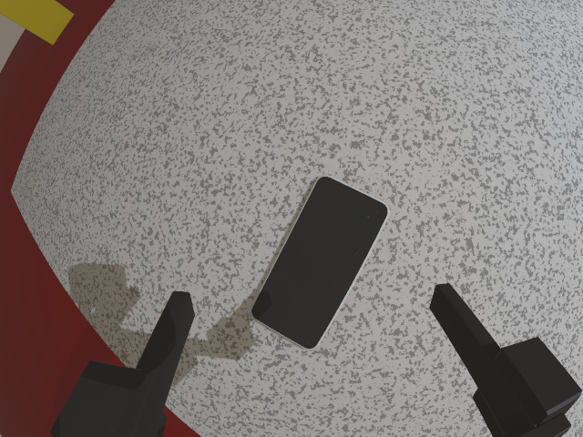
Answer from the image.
distance camera the spot at pixel (561, 283)
Tell me briefly. The camera is 205 mm from the spot at pixel (561, 283).
distance camera the spot at pixel (520, 264)
Tell me briefly. The camera is 220 mm from the spot at pixel (520, 264).
distance camera the phone at (320, 261)
Tell me briefly. The camera is 257 mm from the phone at (320, 261).
distance camera the spot at pixel (434, 268)
Tell me briefly. The camera is 241 mm from the spot at pixel (434, 268).
